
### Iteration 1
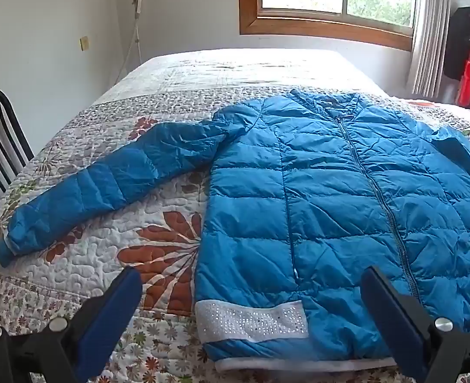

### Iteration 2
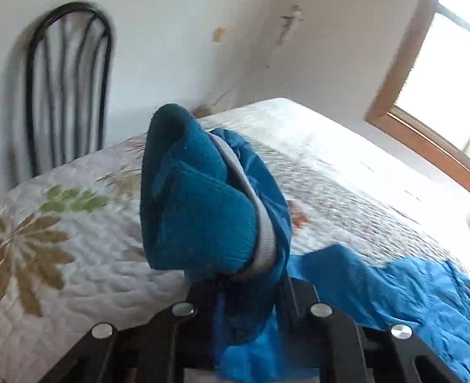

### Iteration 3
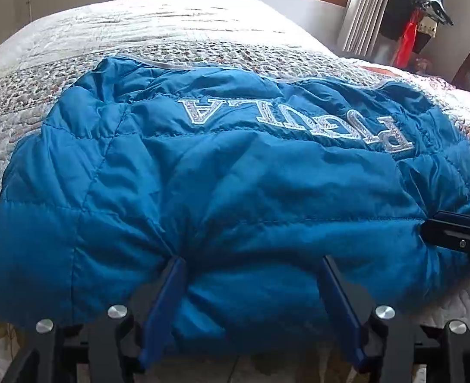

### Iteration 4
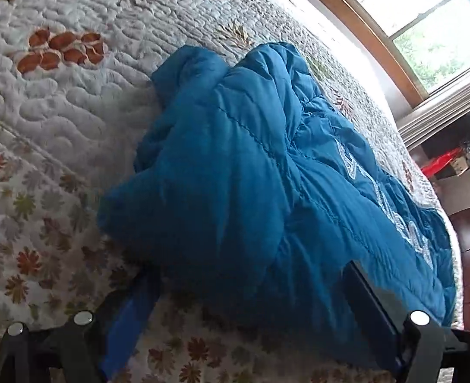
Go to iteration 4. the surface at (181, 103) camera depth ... 127 millimetres
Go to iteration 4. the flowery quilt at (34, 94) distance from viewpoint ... 134 millimetres
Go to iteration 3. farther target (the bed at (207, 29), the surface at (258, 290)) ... the bed at (207, 29)
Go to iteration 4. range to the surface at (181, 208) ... 100 millimetres
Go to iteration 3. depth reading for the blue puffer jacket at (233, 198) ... 135 millimetres
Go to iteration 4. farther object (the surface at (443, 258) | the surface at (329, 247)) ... the surface at (443, 258)
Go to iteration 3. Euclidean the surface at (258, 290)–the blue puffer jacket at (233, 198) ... 47 millimetres
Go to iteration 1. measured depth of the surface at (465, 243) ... 243 millimetres
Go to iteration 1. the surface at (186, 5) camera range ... 1636 millimetres
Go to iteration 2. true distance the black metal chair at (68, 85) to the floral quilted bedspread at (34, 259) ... 742 millimetres
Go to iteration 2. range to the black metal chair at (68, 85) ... 726 millimetres
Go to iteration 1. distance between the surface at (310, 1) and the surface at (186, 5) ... 982 millimetres
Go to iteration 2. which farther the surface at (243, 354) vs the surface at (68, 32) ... the surface at (68, 32)
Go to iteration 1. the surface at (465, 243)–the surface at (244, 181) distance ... 318 millimetres
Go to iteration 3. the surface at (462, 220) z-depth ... 146 millimetres
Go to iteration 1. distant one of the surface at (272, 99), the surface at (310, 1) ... the surface at (310, 1)
